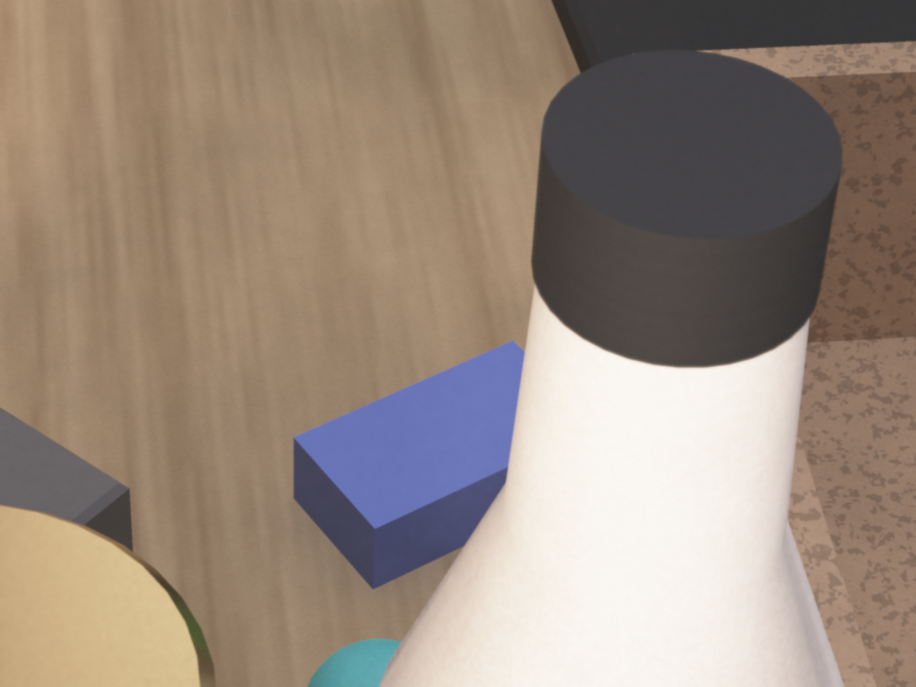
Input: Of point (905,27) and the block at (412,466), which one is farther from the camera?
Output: Point (905,27)
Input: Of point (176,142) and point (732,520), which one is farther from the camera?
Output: Point (176,142)
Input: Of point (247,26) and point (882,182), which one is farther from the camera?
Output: Point (247,26)
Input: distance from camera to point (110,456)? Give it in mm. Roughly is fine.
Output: 562 millimetres
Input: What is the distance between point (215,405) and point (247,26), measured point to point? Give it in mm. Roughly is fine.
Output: 132 millimetres
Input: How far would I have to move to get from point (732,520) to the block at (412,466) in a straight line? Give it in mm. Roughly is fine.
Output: 250 millimetres
